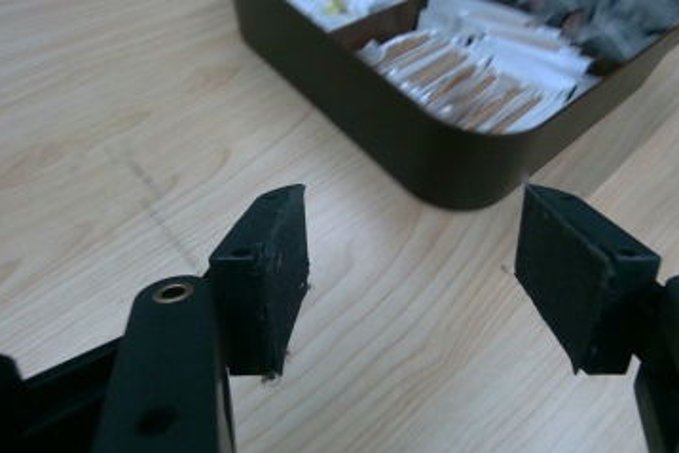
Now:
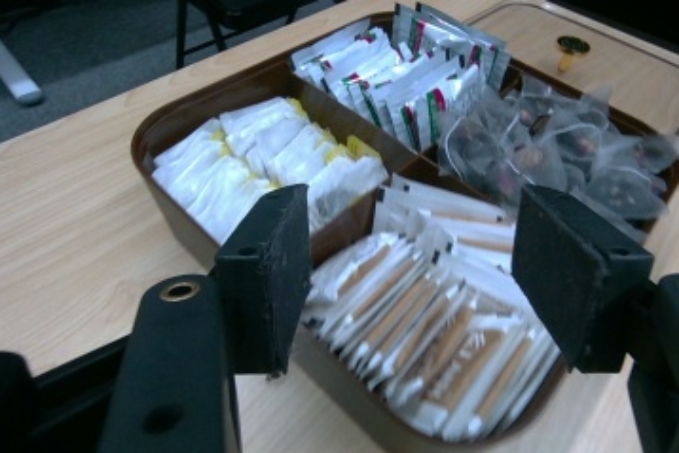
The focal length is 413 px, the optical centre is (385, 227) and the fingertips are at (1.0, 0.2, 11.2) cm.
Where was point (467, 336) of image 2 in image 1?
[490, 89]
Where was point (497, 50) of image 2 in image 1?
out of view
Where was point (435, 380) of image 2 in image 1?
[461, 110]
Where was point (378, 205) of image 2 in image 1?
[422, 12]
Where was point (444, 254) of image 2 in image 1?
[477, 40]
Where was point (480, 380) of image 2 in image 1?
[496, 114]
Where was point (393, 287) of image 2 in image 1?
[429, 54]
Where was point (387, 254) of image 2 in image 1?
[427, 39]
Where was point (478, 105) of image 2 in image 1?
out of view
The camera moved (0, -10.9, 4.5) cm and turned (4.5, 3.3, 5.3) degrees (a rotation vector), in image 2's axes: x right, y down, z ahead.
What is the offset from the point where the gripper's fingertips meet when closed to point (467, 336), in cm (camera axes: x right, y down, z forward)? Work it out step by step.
In image 1: (490, 89)
Lens distortion: small
Corrected for the turn = (490, 89) rotated by (-4.5, -3.3, -5.3) degrees = (452, 118)
Shift in y = 118 - 336 = -218 px
Pixels from centre = 118 - 227 = -109 px
Depth = (focal length · move down - pixels from centre · move ahead) / shift = (413 · (-10.9) - (-109) · 4.5) / (-218) = (-4501.7 - (-490.5)) / (-218) = -4011.2 / (-218) = 18.4 cm
Right of the camera = (x - centre x) · depth / focal length = (467 - 385) · 18.4 / 413 = 3.7 cm
Down from the camera = (y - centre y) · depth / focal length = (336 - 227) · 18.4 / 413 = 4.9 cm
From the fingertips = (right, down, depth) - fingertips = (3.7, 4.9, 18.4) - (1.0, 0.2, 11.2) = (2.7, 4.7, 7.2) cm
If I closed now, would that point be between the fingertips? no
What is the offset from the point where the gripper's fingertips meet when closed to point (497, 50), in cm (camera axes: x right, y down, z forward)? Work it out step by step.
In image 1: out of view, so can't triangulate
Depth by eye ≈ 29.2 cm
Right of the camera ≈ 8.0 cm
Down from the camera ≈ -12.7 cm
From the fingertips = (right, down, depth) - fingertips = (8.0, -12.7, 29.2) - (1.0, 0.2, 11.2) = (7.0, -12.9, 18.0) cm
If I closed now, would that point be between the fingertips? no
